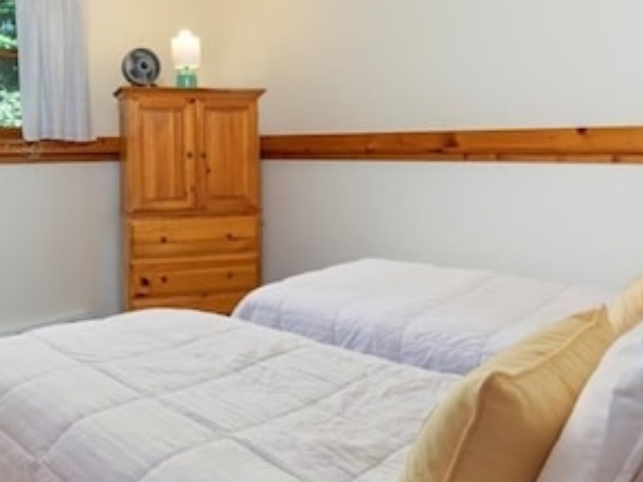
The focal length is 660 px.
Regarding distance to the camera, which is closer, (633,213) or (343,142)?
(633,213)

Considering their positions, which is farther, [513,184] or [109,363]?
[513,184]

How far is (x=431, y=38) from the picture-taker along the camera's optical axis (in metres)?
3.24

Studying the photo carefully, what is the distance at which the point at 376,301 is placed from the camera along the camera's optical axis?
2.41 m

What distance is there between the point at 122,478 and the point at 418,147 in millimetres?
2469

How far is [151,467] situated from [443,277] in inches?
68.6

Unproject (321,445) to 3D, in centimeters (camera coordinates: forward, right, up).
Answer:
(132, -1, -38)

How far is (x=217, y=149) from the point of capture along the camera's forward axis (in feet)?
11.6

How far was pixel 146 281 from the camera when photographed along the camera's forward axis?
11.1 feet

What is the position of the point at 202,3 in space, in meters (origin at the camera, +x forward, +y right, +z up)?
(4.12, -0.79, 1.58)

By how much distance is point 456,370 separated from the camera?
81.4 inches

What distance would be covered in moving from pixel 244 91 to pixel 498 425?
9.49ft

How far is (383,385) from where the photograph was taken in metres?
1.65

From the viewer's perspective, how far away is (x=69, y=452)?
1.29 metres

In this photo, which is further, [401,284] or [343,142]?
[343,142]

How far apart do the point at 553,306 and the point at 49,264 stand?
254cm

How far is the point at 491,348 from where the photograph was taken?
6.76 ft

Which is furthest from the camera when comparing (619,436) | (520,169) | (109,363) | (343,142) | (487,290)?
(343,142)

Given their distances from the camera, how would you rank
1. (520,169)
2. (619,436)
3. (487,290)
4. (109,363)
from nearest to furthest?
(619,436) < (109,363) < (487,290) < (520,169)

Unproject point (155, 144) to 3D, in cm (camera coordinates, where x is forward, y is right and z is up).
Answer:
(337, -89, 51)

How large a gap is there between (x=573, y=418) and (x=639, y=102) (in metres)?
2.16

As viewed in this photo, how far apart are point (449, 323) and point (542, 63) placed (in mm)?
1409

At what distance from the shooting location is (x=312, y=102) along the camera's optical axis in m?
3.78
